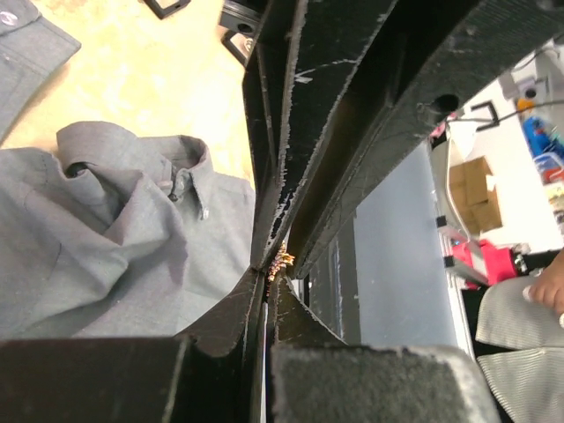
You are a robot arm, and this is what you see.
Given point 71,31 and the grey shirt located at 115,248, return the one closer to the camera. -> grey shirt located at 115,248
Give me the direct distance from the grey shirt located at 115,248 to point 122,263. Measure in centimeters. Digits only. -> 2.6
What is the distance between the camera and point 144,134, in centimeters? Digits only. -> 36.3
